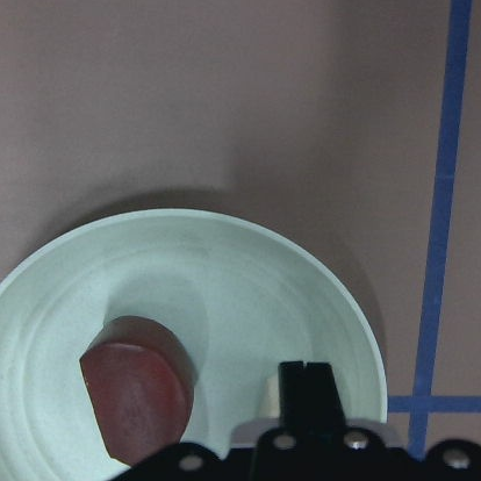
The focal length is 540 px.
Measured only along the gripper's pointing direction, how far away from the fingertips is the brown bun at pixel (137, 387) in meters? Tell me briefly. Roughly 0.068m.
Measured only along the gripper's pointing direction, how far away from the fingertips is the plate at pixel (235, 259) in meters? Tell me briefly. Roughly 0.101m.
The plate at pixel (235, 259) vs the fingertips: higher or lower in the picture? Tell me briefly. In the picture, the plate at pixel (235, 259) appears higher than the fingertips.
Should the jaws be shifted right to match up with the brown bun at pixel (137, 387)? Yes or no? No.
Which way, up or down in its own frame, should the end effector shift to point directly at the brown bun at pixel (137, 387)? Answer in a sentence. Move the gripper down.
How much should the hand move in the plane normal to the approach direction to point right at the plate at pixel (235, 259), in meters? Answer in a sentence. The gripper should go 0.026m to the left and 0.020m up.
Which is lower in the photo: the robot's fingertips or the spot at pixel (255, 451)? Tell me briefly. In the photo, the spot at pixel (255, 451) appears lower than the robot's fingertips.
